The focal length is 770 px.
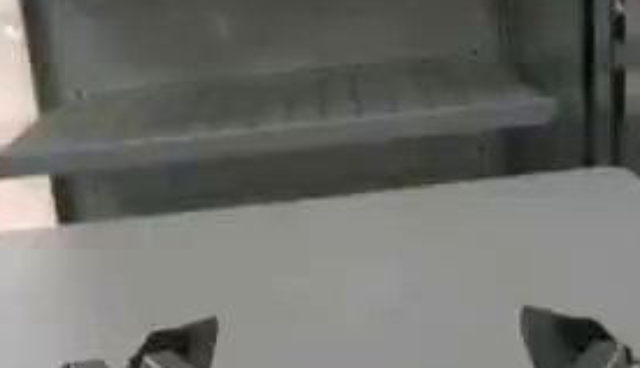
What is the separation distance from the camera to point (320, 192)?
1575 mm

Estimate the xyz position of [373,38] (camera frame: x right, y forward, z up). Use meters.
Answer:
(0.108, 1.525, 0.288)

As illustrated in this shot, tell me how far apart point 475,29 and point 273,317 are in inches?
45.49

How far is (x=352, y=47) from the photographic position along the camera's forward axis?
60.28 inches

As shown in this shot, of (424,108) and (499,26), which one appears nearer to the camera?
(424,108)

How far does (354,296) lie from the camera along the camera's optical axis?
48.8 cm

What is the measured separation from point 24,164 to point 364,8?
2.273 feet

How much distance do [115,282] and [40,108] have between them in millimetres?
1115

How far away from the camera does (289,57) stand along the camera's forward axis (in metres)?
1.538

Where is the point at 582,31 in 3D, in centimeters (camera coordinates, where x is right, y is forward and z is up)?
(37.1, 106.5, 21.5)

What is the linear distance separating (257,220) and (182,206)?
0.980 metres

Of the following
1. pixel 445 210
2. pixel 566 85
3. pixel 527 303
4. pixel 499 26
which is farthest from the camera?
pixel 499 26

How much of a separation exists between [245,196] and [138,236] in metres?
0.948

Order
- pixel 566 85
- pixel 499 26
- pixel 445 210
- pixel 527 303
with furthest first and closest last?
pixel 499 26 → pixel 566 85 → pixel 445 210 → pixel 527 303

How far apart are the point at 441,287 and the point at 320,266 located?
92mm

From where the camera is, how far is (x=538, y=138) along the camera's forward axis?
1.333 meters

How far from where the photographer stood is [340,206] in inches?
25.75

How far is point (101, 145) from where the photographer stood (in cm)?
121.2

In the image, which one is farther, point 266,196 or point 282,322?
point 266,196

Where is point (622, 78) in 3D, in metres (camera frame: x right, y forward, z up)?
(0.430, 1.070, 0.150)

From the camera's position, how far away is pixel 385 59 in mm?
1539

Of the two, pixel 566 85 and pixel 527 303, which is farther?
pixel 566 85

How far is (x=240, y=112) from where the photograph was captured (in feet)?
4.293
